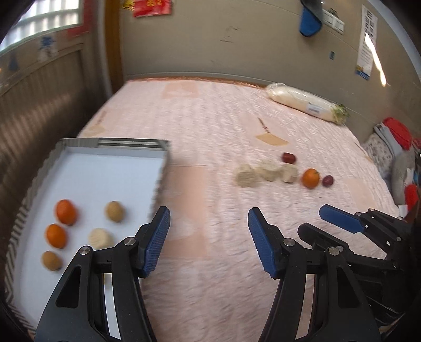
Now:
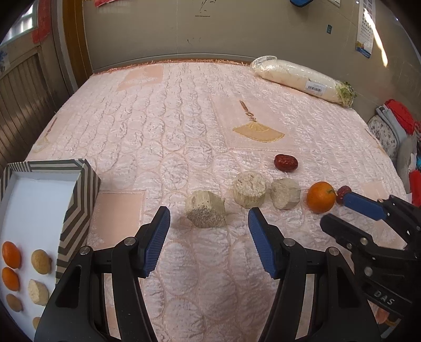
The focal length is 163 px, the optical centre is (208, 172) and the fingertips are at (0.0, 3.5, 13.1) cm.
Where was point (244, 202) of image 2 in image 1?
[266, 174]
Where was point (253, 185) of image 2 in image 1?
[270, 165]
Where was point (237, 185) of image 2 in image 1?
[261, 165]
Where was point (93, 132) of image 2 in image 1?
[152, 127]
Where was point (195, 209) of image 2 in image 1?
[242, 172]
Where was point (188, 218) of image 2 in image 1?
[236, 181]
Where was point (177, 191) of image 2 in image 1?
[226, 167]
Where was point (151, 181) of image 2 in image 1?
[209, 160]
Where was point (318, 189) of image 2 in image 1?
[309, 171]
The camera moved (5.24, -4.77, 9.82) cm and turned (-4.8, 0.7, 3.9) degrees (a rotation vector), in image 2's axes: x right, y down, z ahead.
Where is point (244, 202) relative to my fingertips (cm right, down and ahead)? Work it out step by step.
In image 1: (266, 174)
Lens distortion: small
Without the rotation = (266, 174) rotated by (4.8, -0.7, -3.9) degrees = (264, 156)
Disparity in y = 156 - 202 = -46 px
Pixels from centre = 156 - 172 = -16 px
Depth = (focal length × move down - pixels from centre × move ahead) / disparity = (163 × (-4.77) - (-16) × 9.82) / (-46) = (-777.51 - (-157.12)) / (-46) = -620.39 / (-46) = 13.5 cm
Right of the camera ≈ 3.1 cm
Down from the camera ≈ 2.6 cm
Offset = (right, down, depth) - fingertips = (3.1, 2.6, 13.5) - (0.0, 3.5, 13.1) = (3.1, -0.9, 0.4) cm
Between the fingers? maybe
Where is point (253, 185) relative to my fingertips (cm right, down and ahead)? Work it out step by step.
In image 1: (270, 165)
Lens distortion: small
Without the rotation = (270, 165) rotated by (4.8, -0.7, -3.9) degrees = (267, 147)
Disparity in y = 147 - 185 = -38 px
Pixels from centre = 147 - 172 = -25 px
Depth = (focal length × move down - pixels from centre × move ahead) / disparity = (163 × (-4.77) - (-25) × 9.82) / (-38) = (-777.51 - (-245.5)) / (-38) = -532.01 / (-38) = 14.0 cm
Right of the camera ≈ 4.0 cm
Down from the camera ≈ 1.2 cm
Offset = (right, down, depth) - fingertips = (4.0, 1.2, 14.0) - (0.0, 3.5, 13.1) = (4.0, -2.3, 0.9) cm
Between the fingers? no
